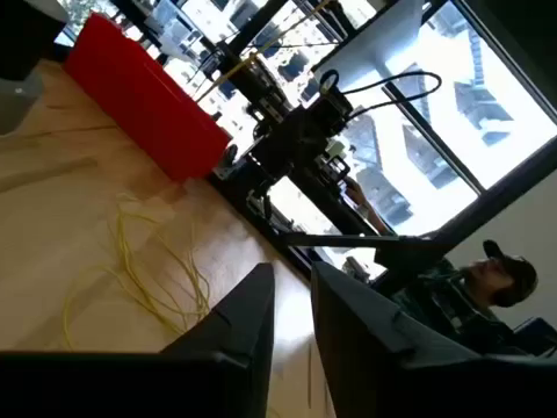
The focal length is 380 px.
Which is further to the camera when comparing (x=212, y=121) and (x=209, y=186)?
(x=209, y=186)

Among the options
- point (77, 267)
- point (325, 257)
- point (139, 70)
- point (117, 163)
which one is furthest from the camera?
point (325, 257)

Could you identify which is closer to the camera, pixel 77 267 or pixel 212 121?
pixel 77 267

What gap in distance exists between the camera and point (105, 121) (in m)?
0.581

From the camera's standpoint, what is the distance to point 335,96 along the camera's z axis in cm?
63.9

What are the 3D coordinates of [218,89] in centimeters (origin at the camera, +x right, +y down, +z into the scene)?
(-18.7, -36.8, 115.4)

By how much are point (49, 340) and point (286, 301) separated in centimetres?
43.5

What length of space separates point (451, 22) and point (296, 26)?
2.286m

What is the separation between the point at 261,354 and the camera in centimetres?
6.8

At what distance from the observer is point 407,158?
318.8cm

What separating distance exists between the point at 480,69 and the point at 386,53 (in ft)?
6.783

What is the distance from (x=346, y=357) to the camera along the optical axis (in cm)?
7.2

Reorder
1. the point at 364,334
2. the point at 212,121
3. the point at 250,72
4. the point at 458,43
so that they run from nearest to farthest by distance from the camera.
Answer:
the point at 364,334
the point at 212,121
the point at 250,72
the point at 458,43

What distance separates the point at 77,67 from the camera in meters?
0.593

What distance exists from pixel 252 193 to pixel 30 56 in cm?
52.6

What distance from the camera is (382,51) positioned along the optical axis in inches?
50.03

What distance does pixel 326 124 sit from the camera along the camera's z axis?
61.2 cm

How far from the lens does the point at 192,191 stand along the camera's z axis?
660 mm

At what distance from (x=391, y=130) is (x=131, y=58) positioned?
285.5 cm

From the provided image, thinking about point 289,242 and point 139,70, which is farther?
point 289,242

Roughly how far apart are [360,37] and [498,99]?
2.399 meters

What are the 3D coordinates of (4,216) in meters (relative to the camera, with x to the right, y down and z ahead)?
(-0.226, 0.006, 0.290)

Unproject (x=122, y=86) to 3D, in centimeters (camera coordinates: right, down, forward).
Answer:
(-25.3, -19.8, 58.9)
